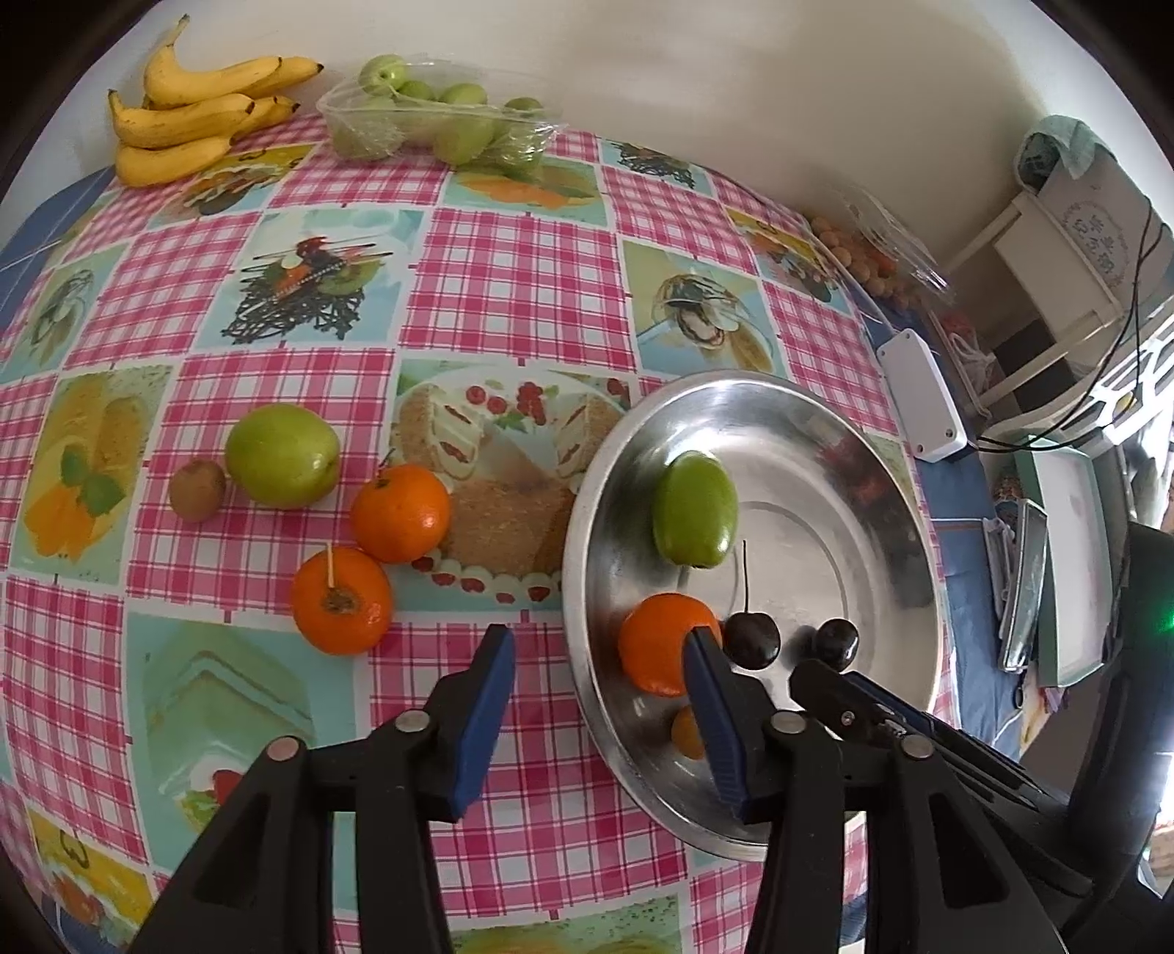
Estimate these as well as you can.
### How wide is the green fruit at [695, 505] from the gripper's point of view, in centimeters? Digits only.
3.6

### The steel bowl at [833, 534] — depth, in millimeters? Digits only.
239

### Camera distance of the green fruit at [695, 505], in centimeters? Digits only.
17.7

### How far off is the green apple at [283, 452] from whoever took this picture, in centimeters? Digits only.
12.8

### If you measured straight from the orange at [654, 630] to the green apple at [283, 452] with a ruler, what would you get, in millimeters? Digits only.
146

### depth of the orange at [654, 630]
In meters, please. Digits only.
0.157

